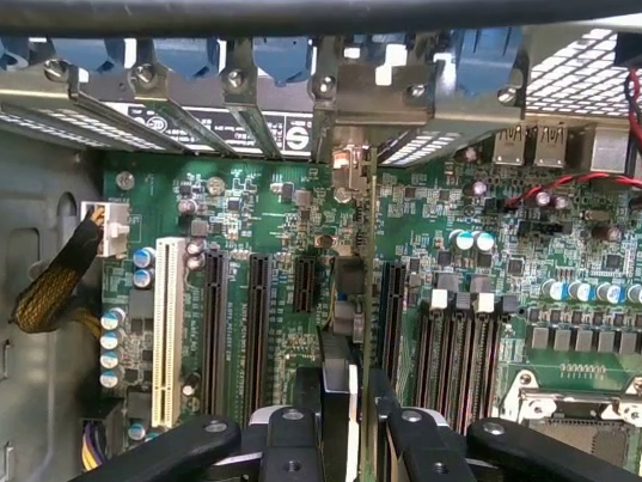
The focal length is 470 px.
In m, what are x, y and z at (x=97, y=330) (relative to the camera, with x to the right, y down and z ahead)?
(-0.106, 0.043, 0.217)

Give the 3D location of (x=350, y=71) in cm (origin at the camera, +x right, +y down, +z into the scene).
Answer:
(0.7, -3.8, 10.8)

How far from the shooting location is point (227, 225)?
0.712 feet

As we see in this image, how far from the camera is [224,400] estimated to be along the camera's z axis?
0.715 ft

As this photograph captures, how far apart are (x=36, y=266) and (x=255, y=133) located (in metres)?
0.10

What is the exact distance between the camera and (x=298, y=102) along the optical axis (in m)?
0.11

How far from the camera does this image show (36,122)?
0.446 ft

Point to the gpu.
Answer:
[371,267]

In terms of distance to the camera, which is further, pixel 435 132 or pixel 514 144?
pixel 514 144

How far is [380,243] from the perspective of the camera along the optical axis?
219 millimetres

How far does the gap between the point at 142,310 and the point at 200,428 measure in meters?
0.13

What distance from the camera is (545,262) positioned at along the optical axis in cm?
22.1

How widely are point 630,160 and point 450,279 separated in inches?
3.37

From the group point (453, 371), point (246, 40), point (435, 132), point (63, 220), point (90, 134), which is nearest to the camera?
point (246, 40)

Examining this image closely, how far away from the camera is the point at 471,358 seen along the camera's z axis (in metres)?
0.22

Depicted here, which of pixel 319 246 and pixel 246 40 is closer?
pixel 246 40

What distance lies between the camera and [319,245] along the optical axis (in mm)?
218

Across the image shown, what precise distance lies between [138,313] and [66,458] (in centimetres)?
7.2
